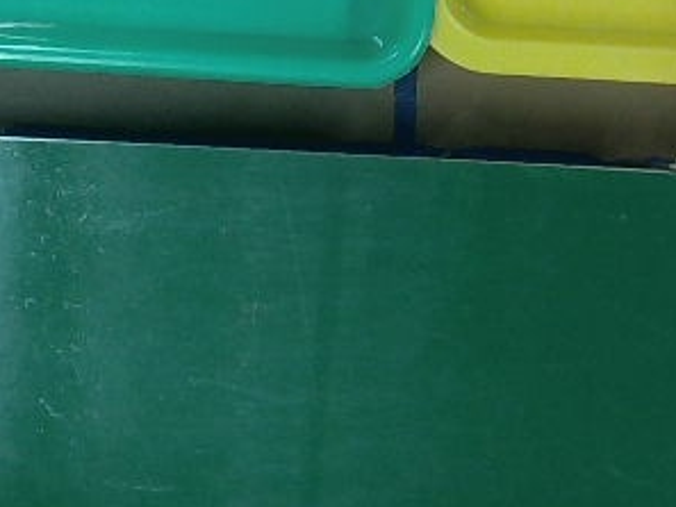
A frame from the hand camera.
depth reading for the spot at (92, 223): 41 centimetres
depth reading for the spot at (526, 499): 42 centimetres
depth reading for the spot at (101, 317): 41 centimetres
depth reading for the spot at (205, 487): 42 centimetres
depth reading for the spot at (212, 10): 46 centimetres
depth reading for the spot at (374, 194): 41 centimetres
the spot at (449, 278) camera distance: 41 centimetres
